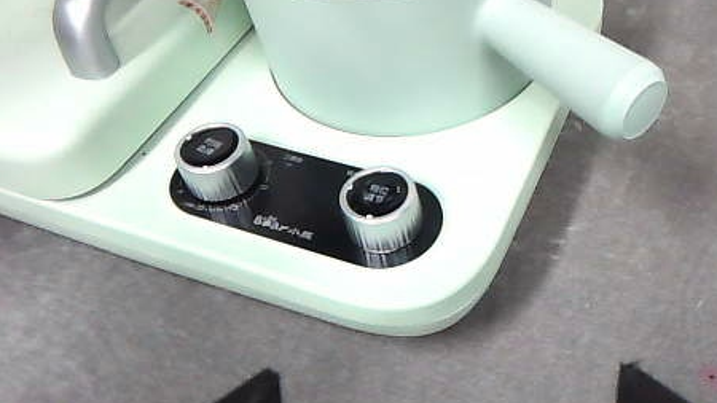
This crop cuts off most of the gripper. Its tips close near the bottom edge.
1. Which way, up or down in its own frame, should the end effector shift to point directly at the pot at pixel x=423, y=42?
Up
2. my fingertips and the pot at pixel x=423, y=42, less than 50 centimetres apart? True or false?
True
